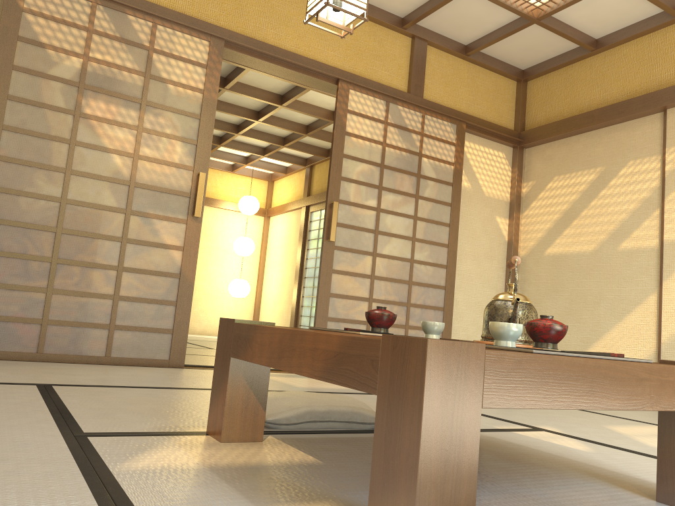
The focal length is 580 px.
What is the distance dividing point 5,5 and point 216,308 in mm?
7169

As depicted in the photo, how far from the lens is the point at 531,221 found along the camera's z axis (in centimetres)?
544

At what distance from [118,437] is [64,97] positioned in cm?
263

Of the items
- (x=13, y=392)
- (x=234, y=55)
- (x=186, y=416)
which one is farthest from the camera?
(x=234, y=55)

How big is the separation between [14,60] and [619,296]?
449 cm

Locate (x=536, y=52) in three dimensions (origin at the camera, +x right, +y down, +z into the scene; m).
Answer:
(1.81, -1.82, 5.31)

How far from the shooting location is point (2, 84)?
3.35 meters

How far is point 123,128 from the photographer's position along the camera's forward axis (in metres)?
3.69

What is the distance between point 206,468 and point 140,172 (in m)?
2.75

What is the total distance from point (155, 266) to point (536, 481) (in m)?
2.82

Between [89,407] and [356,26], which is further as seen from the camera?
[356,26]

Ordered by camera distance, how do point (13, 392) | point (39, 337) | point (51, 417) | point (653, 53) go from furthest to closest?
point (653, 53)
point (39, 337)
point (13, 392)
point (51, 417)

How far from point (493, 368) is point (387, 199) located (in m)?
3.75

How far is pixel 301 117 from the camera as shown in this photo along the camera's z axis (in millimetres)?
7684

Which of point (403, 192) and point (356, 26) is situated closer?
point (356, 26)

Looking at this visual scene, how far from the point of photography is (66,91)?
11.6 feet

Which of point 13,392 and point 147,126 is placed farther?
point 147,126

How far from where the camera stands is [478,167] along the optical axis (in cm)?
539

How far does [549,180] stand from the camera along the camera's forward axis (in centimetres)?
533

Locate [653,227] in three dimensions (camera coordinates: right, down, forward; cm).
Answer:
(239, -19, 442)

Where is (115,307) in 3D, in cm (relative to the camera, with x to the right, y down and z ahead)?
(-136, 33, 360)

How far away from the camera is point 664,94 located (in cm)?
439

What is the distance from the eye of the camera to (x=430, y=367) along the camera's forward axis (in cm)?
95
